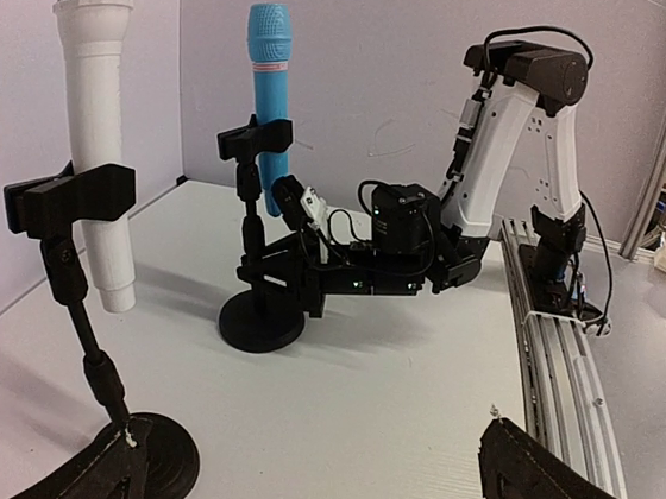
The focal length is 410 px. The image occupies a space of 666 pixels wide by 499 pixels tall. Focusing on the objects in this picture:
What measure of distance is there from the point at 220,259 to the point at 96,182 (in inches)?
17.08

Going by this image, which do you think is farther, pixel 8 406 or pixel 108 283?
pixel 8 406

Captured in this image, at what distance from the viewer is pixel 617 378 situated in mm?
449

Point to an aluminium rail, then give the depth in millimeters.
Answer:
[558, 345], 500 millimeters

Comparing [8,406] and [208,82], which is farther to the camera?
[208,82]

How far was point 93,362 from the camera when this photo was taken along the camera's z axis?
24.0cm

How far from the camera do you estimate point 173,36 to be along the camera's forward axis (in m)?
0.746

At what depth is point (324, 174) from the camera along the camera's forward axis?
85.7cm

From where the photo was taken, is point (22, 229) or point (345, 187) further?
point (345, 187)

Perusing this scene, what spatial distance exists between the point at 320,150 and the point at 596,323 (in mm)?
621

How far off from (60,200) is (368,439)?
346 mm

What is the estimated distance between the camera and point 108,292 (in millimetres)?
244

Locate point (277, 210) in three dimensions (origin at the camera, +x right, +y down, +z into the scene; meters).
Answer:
(-0.063, -0.044, 0.459)

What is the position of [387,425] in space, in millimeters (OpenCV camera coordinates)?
(58, 184, 395)

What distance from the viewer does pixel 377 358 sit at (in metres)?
0.480

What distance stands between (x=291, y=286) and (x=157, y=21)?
64.0 cm

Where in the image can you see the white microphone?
(100, 141)

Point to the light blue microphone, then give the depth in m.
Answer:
(269,94), 0.391 m

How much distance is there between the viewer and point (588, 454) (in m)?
0.345

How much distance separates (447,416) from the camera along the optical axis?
16.11 inches
